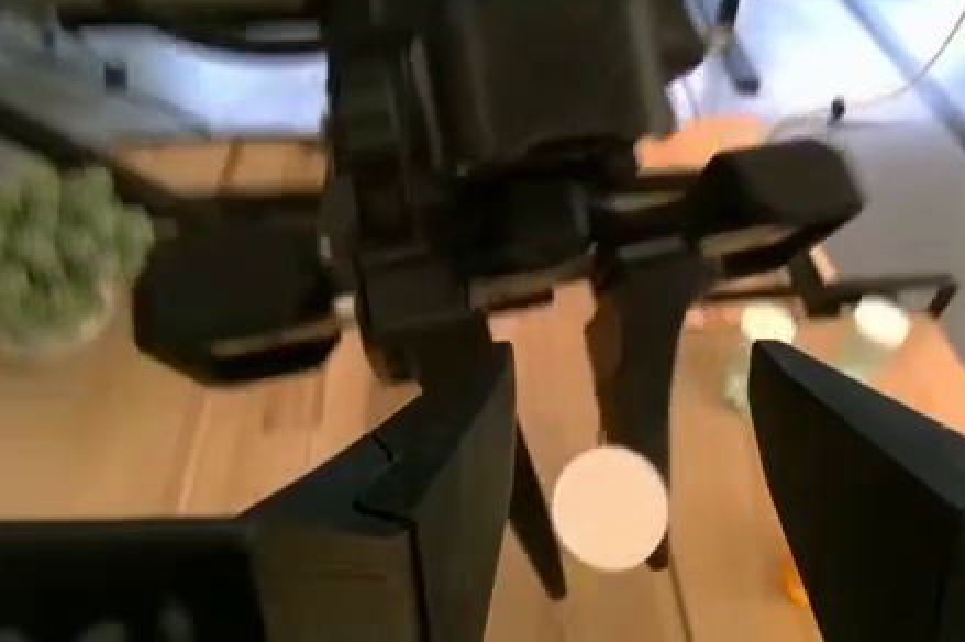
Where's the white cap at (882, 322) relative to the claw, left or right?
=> right
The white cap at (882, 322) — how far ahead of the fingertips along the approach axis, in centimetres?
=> 22.2
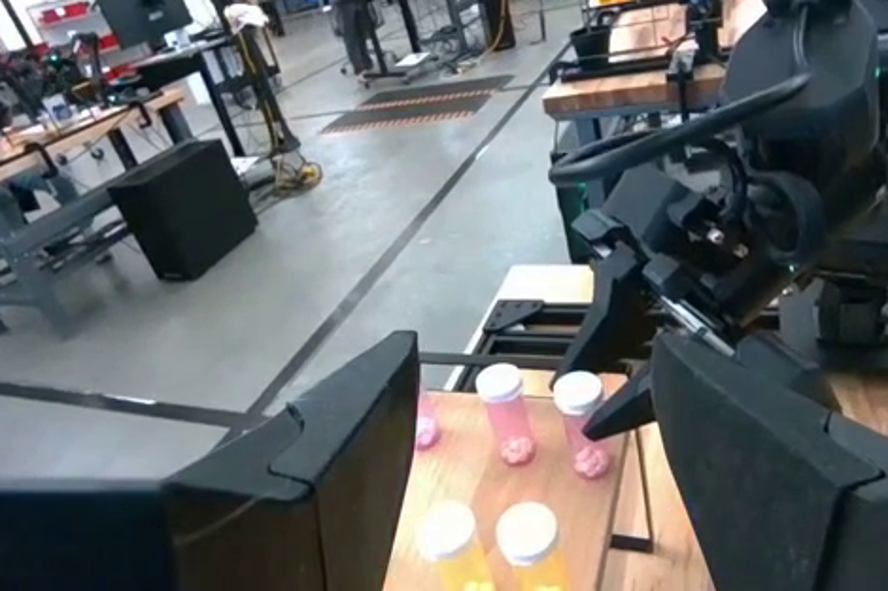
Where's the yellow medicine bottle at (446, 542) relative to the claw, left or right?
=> left
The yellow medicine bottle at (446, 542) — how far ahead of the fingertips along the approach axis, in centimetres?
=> 11.2
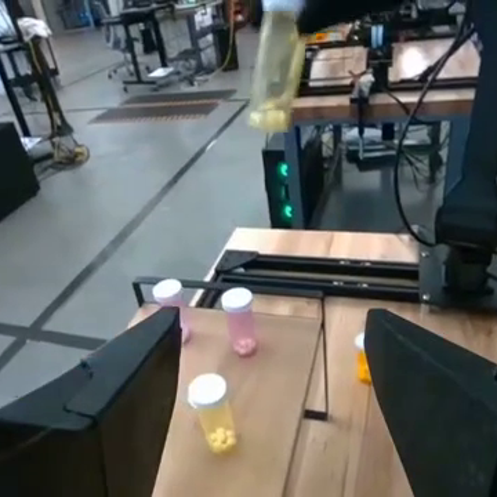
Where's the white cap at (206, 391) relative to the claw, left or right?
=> left
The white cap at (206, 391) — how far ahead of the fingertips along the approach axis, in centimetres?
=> 15.6
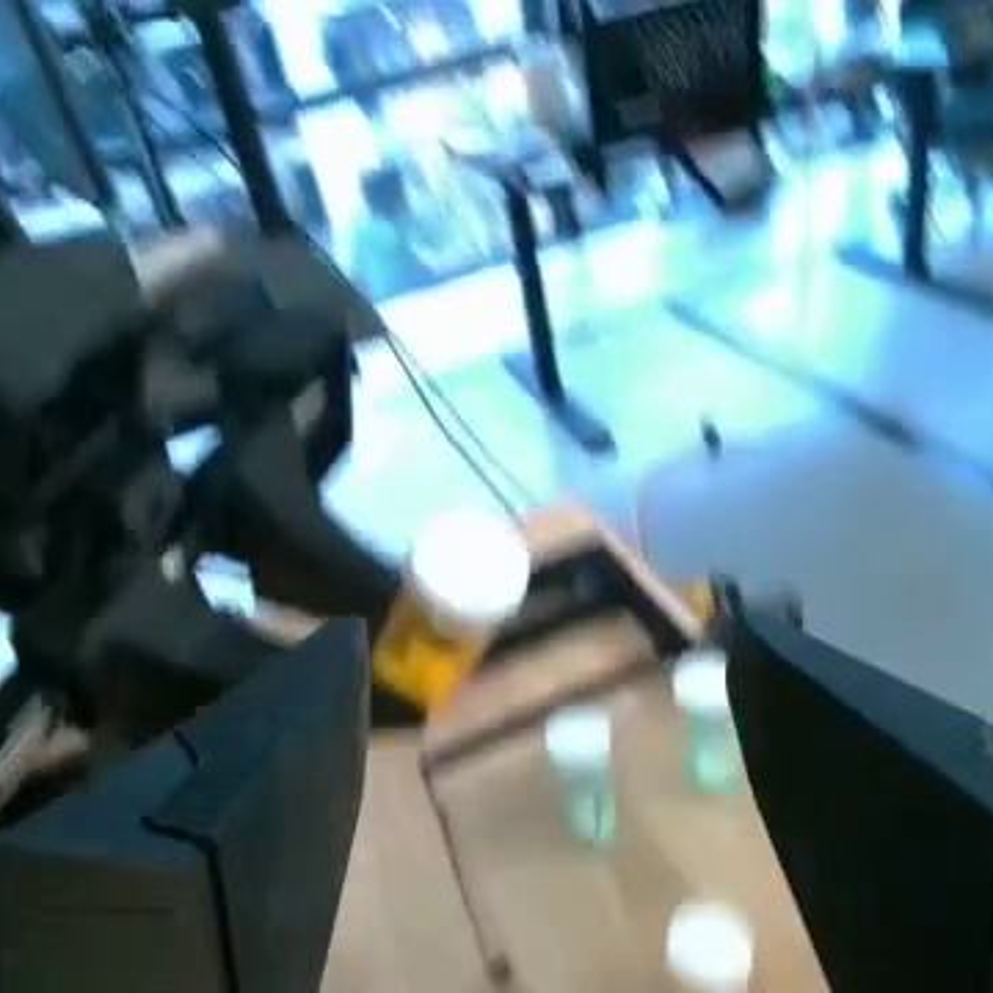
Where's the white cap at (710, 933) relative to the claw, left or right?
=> right
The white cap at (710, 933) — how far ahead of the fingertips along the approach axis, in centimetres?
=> 12.1
